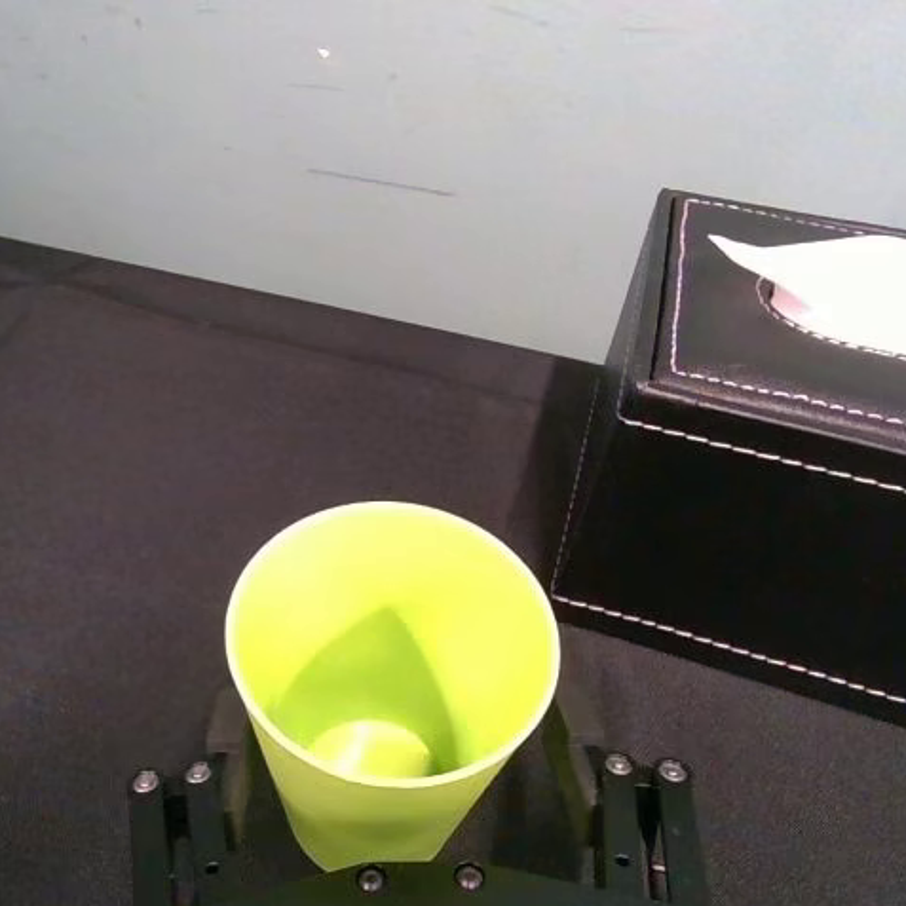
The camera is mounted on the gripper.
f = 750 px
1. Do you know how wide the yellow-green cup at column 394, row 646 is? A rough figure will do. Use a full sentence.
A gripper closing on the yellow-green cup at column 394, row 646 needs an opening of about 6 cm.
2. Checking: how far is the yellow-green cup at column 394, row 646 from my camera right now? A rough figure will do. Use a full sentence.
The z-distance from the camera to the yellow-green cup at column 394, row 646 is 19 cm.
